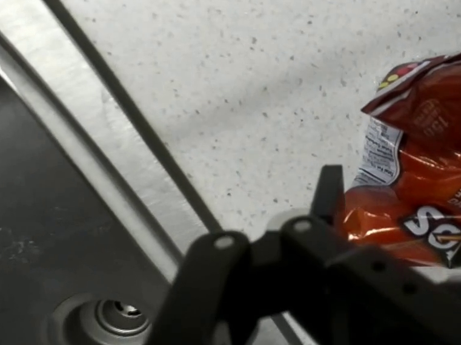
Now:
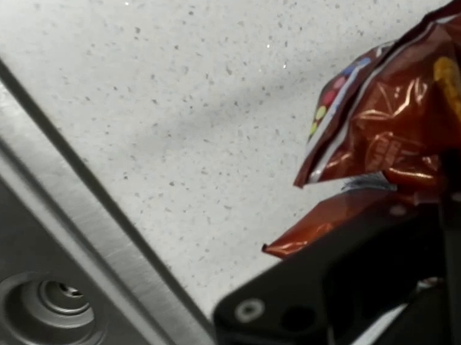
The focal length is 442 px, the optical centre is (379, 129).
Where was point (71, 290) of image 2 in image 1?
[127, 310]
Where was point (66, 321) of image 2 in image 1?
[123, 341]
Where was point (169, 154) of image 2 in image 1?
[275, 167]
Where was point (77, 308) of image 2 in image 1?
[134, 328]
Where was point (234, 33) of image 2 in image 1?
[351, 40]
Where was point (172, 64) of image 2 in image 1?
[286, 73]
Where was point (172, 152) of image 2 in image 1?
[278, 165]
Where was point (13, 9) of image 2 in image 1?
[127, 17]
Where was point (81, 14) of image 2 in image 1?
[197, 22]
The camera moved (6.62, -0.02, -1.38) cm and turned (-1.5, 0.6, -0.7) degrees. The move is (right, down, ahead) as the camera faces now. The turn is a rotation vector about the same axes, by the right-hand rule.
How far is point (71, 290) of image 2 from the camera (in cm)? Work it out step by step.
In image 1: (127, 310)
Lens distortion: small
Without the rotation = (127, 310) rotated by (1.5, -0.6, 0.7) degrees = (121, 295)
Parallax in x = 121 - 71 = 50 px
Pixels from centre = 121 - 379 = -258 px
Depth = (focal length * move right - pixels from centre * move ahead) / parallax = (442 * 6.62 - (-258) * (-1.38)) / 50 = (2926.04 - 356.04) / 50 = 2570 / 50 = 51.4 cm
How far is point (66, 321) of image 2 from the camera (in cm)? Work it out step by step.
In image 1: (123, 341)
Lens distortion: small
Without the rotation = (123, 341) rotated by (1.5, -0.6, 0.7) degrees = (117, 325)
Parallax in x = 117 - 66 = 51 px
Pixels from centre = 117 - 379 = -262 px
Depth = (focal length * move right - pixels from centre * move ahead) / parallax = (442 * 6.62 - (-262) * (-1.38)) / 51 = (2926.04 - 361.56) / 51 = 2564.48 / 51 = 50.3 cm
